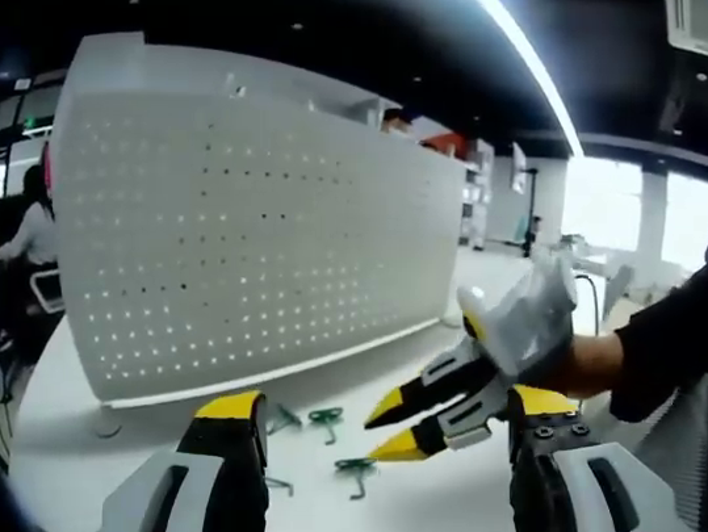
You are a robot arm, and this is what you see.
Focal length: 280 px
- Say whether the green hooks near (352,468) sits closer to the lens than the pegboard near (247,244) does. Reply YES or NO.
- YES
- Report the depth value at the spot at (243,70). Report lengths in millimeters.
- 2155 mm
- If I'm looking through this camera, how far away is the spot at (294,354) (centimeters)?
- 39.8 cm
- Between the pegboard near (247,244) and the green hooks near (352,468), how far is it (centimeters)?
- 27.7 cm
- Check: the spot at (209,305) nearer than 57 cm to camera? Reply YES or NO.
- YES
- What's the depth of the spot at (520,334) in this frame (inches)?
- 5.5 in
